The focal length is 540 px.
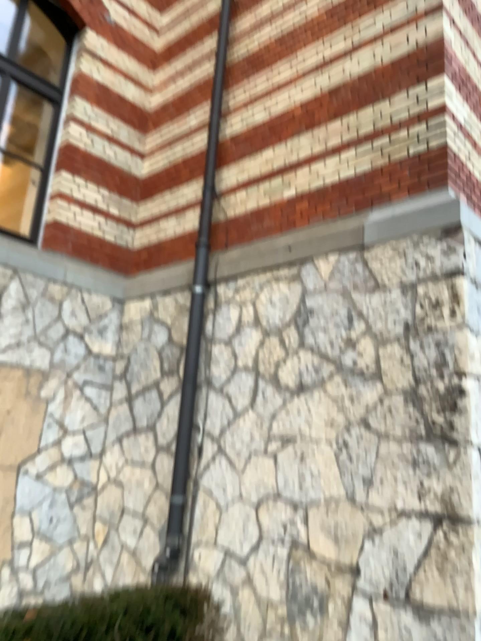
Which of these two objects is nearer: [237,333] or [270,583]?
[270,583]

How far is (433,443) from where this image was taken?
2.84 m

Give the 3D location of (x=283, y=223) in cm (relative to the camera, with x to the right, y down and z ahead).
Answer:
(33, -69, 412)

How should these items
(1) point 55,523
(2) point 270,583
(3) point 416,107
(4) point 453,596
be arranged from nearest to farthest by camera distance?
1. (4) point 453,596
2. (2) point 270,583
3. (3) point 416,107
4. (1) point 55,523

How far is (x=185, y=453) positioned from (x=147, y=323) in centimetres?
132

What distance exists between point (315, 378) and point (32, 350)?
2.41 metres

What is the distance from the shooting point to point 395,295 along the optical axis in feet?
10.5

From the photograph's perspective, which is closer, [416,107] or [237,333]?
[416,107]

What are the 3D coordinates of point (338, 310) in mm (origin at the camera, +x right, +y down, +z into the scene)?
(637, -20, 3475)

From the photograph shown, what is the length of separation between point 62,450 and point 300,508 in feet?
7.47

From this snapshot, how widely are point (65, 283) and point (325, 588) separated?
126 inches

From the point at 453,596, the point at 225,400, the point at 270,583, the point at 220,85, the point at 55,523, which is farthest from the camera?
the point at 220,85

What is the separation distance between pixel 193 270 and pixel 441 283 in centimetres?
219

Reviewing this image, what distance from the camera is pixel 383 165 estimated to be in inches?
142

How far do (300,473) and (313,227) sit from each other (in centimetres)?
168

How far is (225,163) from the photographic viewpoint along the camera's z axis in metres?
4.70

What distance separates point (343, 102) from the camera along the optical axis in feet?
13.0

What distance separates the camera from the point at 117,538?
4328 mm

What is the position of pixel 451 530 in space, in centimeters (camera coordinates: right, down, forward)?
(105, 108, 268)

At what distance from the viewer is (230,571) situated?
11.6 ft

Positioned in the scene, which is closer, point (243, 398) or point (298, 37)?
point (243, 398)

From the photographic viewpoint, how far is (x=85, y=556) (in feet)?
14.2

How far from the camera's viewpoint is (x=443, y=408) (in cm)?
285
